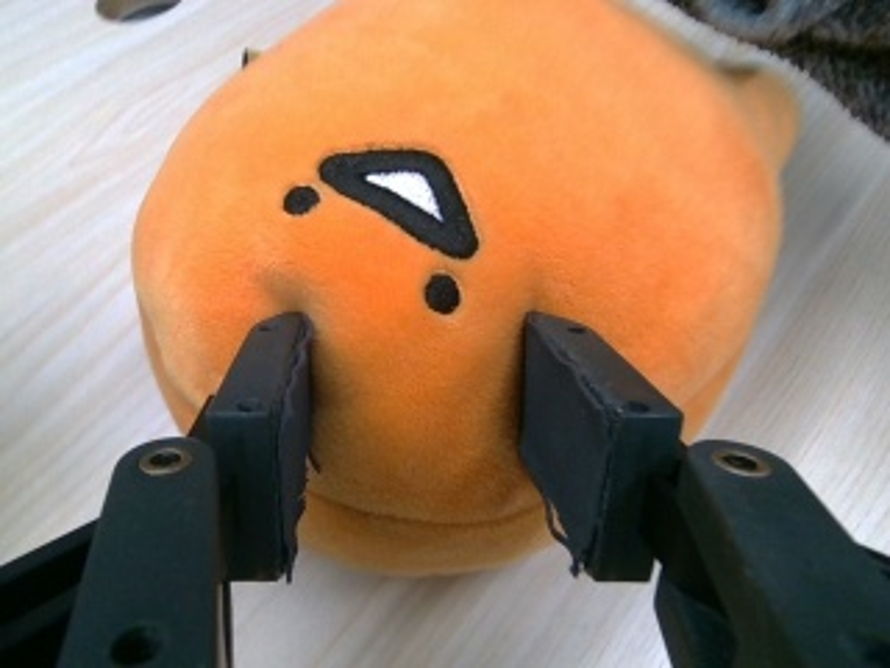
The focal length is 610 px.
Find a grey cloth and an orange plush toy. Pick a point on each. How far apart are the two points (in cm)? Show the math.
Grey cloth: pixel (871, 48), depth ~ 12.6 cm
Orange plush toy: pixel (471, 162), depth ~ 8.9 cm
Gap across the image ~ 9.7 cm
Depth gap = 12.6 - 8.9 = 3.7 cm
Straight-line distance = sqrt(gap across the image**2 + depth gap**2) = sqrt(9.7**2 + 3.7**2) = 10.4 cm
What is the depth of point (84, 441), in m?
0.178
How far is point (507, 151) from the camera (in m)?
0.090
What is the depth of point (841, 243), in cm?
19.0
